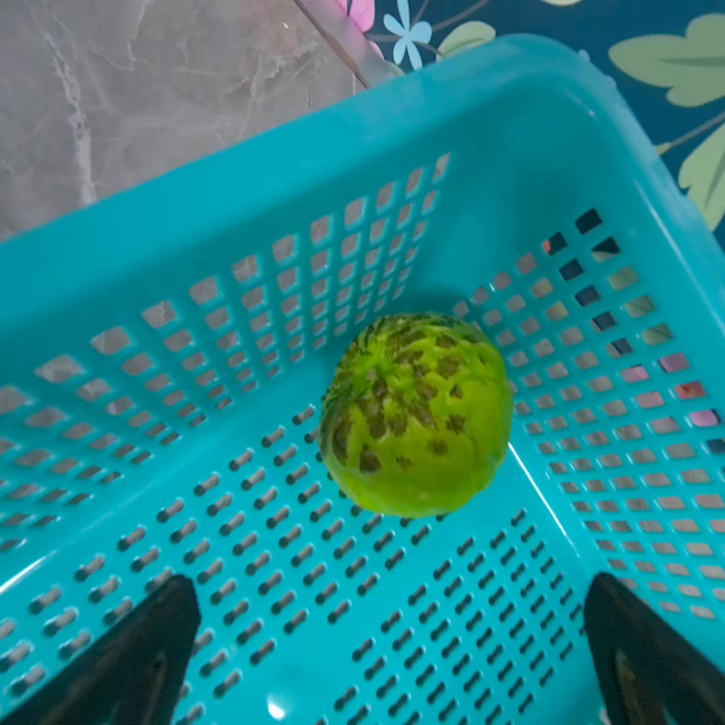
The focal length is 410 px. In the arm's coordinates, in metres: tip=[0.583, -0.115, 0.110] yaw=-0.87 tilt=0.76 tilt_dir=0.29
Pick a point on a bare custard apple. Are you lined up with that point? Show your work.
Bare custard apple: at (416, 403)
Spot straight below the gripper: (330, 534)
Gap right in the picture: about 0.012 m
Gap up in the picture: about 0.045 m
Picture right, in the arm's axes = (cos(yaw), sin(yaw)) = (cos(-0.87), sin(-0.87)) = (0.645, -0.764)
Picture up, in the arm's axes = (-sin(yaw), cos(yaw)) = (0.764, 0.645)
Move = gap right * picture right + gap up * picture up = 0.012 * (0.645, -0.764) + 0.045 * (0.764, 0.645) = (0.042, 0.020) m
New position = tip + move = (0.583, -0.115) + (0.042, 0.020) = (0.625, -0.095) m
Distance to move = sqrt(0.042^2 + 0.020^2) = 0.047 m
Lined up (within 0.02 m)? 0.047 >= 0.02, so no
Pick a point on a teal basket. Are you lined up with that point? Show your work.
Teal basket: at (186, 318)
Spot straight below the gripper: (330, 534)
Gap right in the picture: about -0.052 m
Gap up in the picture: about 0.061 m
Picture right, in the arm's axes = (cos(yaw), sin(yaw)) = (cos(-0.87), sin(-0.87)) = (0.645, -0.764)
Picture up, in the arm's axes = (-sin(yaw), cos(yaw)) = (0.764, 0.645)
Move = gap right * picture right + gap up * picture up = -0.052 * (0.645, -0.764) + 0.061 * (0.764, 0.645) = (0.013, 0.079) m
New position = tip + move = (0.583, -0.115) + (0.013, 0.079) = (0.596, -0.036) m
Distance to move = sqrt(0.013^2 + 0.079^2) = 0.080 m
Lined up (within 0.02 m)? 0.080 >= 0.02, so no
